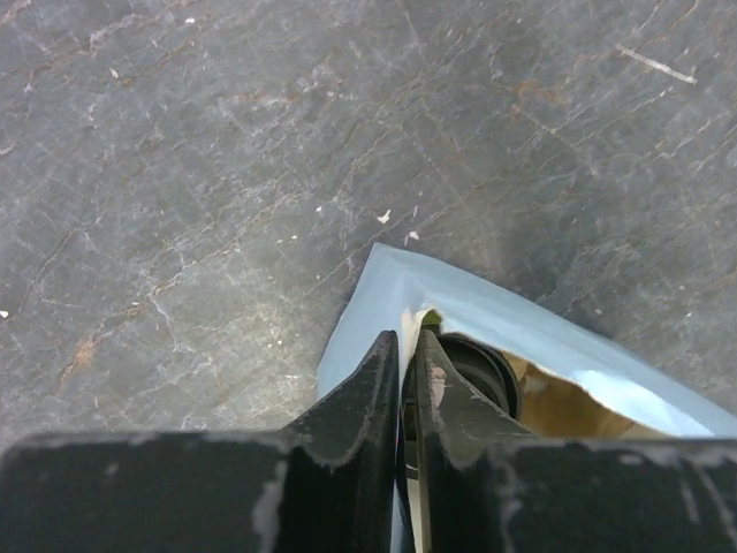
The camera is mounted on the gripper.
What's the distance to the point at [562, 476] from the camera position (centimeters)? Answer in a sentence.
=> In this image, the depth of the point at [562, 476] is roughly 3.1 centimeters.
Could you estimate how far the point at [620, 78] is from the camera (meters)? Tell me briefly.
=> The depth of the point at [620, 78] is 0.349 meters.
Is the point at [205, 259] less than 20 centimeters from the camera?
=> No.
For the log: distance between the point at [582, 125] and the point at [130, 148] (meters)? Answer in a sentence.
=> The vector from the point at [582, 125] to the point at [130, 148] has a length of 0.316 meters.
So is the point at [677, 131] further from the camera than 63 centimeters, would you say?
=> No.
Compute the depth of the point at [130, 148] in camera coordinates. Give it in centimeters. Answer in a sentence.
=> From the viewpoint of this photo, the point at [130, 148] is 34.4 centimeters away.
